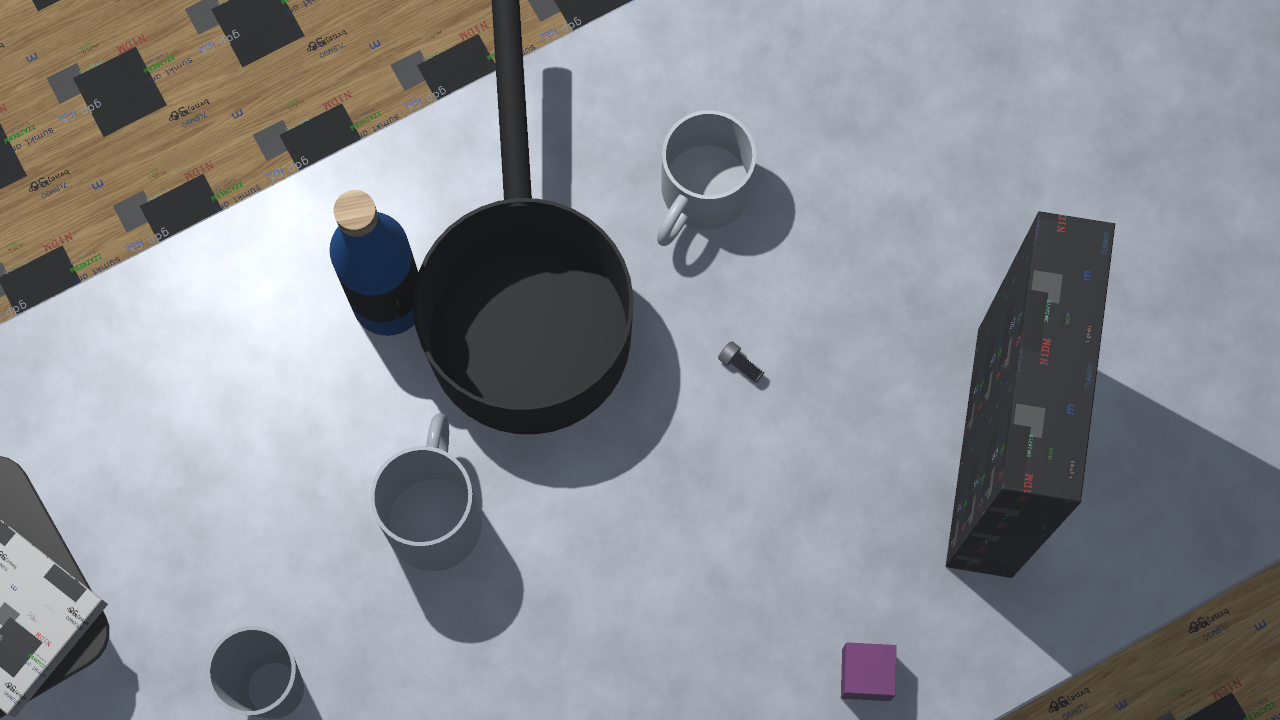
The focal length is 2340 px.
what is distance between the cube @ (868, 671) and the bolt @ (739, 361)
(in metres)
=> roughly 0.27 m
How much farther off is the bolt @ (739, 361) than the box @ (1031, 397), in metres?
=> It's 0.31 m farther away.
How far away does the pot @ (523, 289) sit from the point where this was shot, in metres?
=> About 1.90 m from the camera.
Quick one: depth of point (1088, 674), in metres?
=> I'd say 2.44 m.
